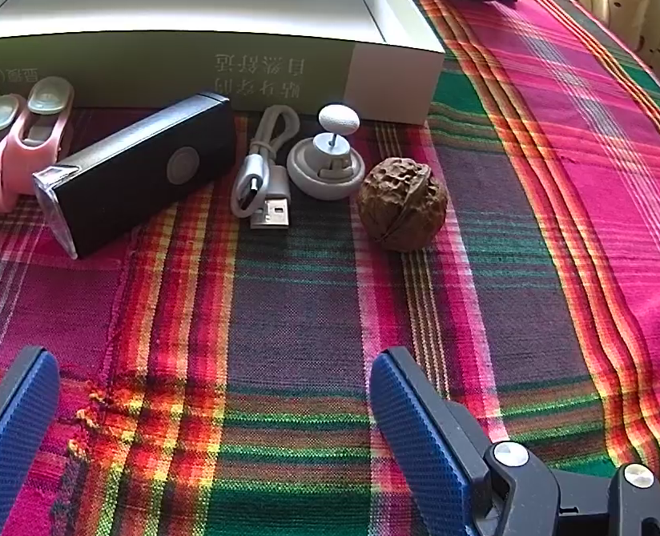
Prompt: Estimate the camera's range to the point at (326, 163).
Response: 15.3 cm.

Prompt: Is the point at (394, 39) in excess of 50 cm from the lens? Answer yes or no.
Response: No.

Prompt: The point at (0, 189) — depth?
Response: 12.5 cm.

Prompt: How far does the camera sit from the point at (380, 179)?
Response: 14.5 cm.

Prompt: is the point at (191, 30) closer than 25 cm to the camera
Answer yes or no.
Response: Yes.

Prompt: Along the viewing direction, how far away is the point at (79, 22)?
Response: 22.0 cm.

Prompt: Not the pixel distance, the real one: how far is the point at (191, 30) from the point at (326, 163)?
Response: 6.8 cm.

